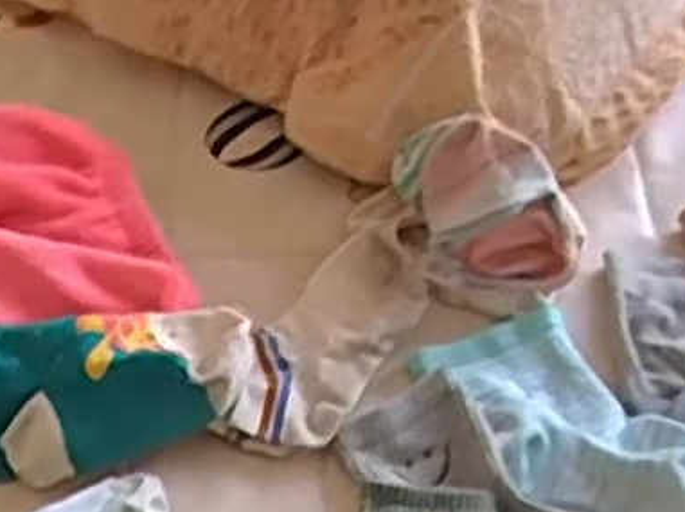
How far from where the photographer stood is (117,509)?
63.4 cm

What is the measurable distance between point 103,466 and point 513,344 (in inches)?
9.31

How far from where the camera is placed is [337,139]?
79.3 centimetres

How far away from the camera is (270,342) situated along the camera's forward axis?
2.368 ft

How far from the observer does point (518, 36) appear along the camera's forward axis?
2.491ft

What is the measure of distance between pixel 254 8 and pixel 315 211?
0.459 ft

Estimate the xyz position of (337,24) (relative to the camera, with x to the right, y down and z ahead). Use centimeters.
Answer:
(-0.3, -14.9, 80.7)

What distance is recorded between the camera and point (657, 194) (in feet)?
2.683

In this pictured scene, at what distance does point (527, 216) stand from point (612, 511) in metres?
0.172

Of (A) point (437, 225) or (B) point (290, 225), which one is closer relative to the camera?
(A) point (437, 225)

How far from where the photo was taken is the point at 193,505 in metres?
0.675

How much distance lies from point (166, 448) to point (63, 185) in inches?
7.32

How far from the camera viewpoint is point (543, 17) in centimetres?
76.6

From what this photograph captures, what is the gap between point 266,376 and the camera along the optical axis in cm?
70.5

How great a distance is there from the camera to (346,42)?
2.556 ft

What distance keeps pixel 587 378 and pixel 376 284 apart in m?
0.130

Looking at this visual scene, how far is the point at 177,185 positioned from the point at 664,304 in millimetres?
328

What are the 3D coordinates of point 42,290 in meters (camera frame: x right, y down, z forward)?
(-0.170, 0.019, 0.721)

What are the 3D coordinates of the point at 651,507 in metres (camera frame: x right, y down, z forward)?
(0.153, 0.124, 0.648)
